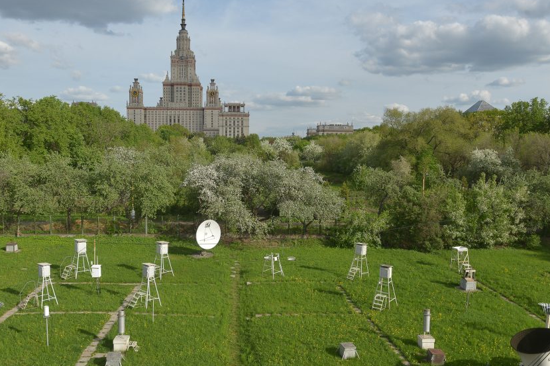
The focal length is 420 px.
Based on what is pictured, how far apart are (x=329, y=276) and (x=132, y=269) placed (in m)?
9.84

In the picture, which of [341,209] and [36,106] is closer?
[341,209]

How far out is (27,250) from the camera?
2398 centimetres

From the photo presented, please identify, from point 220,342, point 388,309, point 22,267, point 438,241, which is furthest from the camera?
point 438,241

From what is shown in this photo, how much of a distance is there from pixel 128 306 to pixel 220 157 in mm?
17725

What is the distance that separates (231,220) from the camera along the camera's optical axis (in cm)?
2593

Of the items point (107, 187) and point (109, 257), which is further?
point (107, 187)

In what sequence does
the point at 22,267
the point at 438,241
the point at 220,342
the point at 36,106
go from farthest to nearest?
1. the point at 36,106
2. the point at 438,241
3. the point at 22,267
4. the point at 220,342

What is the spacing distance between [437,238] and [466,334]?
43.1 ft

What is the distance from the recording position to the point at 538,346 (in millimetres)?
10435

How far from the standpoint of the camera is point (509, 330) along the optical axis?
14.6m

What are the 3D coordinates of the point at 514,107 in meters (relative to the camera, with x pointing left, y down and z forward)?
(-34.80, -10.97, 63.70)

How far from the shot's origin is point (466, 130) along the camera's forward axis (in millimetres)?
51122

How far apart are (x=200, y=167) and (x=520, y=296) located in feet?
65.5

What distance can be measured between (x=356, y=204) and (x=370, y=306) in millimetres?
14381

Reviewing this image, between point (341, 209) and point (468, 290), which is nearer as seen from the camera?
point (468, 290)

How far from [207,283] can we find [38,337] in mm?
7614

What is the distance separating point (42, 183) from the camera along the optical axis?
2906cm

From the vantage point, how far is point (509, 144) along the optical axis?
1831 inches

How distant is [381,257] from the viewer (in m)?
24.5

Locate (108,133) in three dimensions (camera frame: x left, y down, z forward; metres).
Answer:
(22.85, -6.80, 56.53)

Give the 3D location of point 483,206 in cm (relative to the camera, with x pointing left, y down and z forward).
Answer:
(-1313, 148, 2741)

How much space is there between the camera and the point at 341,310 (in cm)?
1599
